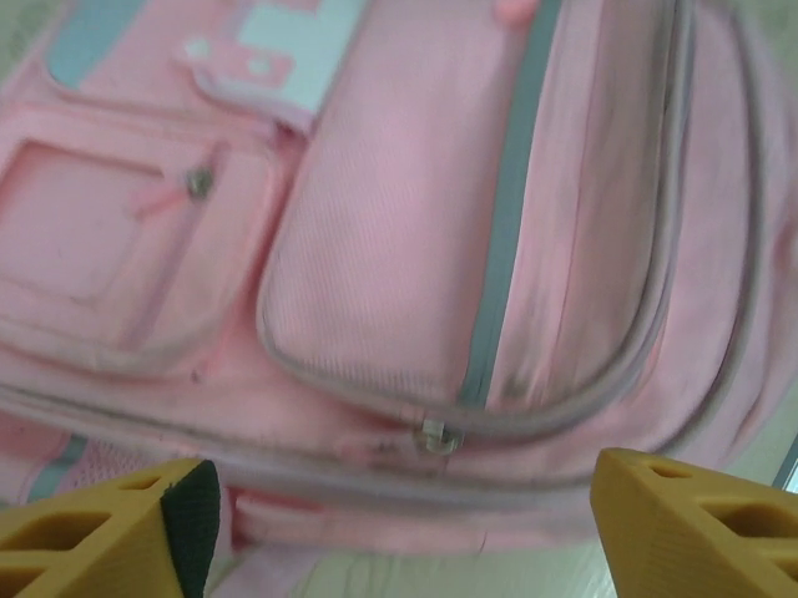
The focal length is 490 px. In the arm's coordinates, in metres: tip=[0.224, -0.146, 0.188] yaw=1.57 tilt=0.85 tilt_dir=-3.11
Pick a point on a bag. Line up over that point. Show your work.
Bag: pixel (403, 256)
Spot straight below the gripper: (406, 485)
Offset right in the image ≈ 0.000 m
Offset up in the image ≈ 0.082 m
Image right, in the arm's axes = (cos(yaw), sin(yaw)) = (cos(1.57), sin(1.57)) = (0.001, 1.000)
Image up, in the arm's axes = (-sin(yaw), cos(yaw)) = (-1.000, 0.001)
Move = offset right × image right + offset up × image up = 0.000 × (0.001, 1.000) + 0.082 × (-1.000, 0.001) = (-0.082, 0.000) m
New position = tip + move = (0.224, -0.146) + (-0.082, 0.000) = (0.142, -0.146) m
Length of the move = √((-0.082)² + 0.000²) = 0.082 m
Lined up already (within 0.02 m)? 0.082 ≥ 0.02, so no
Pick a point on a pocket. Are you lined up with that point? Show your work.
Pocket: pixel (134, 224)
Spot straight below the gripper: (406, 485)
Offset right in the image ≈ -0.118 m
Offset up in the image ≈ 0.105 m
Image right, in the arm's axes = (cos(yaw), sin(yaw)) = (cos(1.57), sin(1.57)) = (0.001, 1.000)
Image up, in the arm's axes = (-sin(yaw), cos(yaw)) = (-1.000, 0.001)
Move = offset right × image right + offset up × image up = -0.118 × (0.001, 1.000) + 0.105 × (-1.000, 0.001) = (-0.105, -0.118) m
New position = tip + move = (0.224, -0.146) + (-0.105, -0.118) = (0.119, -0.264) m
Length of the move = √((-0.105)² + (-0.118)²) = 0.158 m
Lined up (within 0.02 m)? 0.158 ≥ 0.02, so no
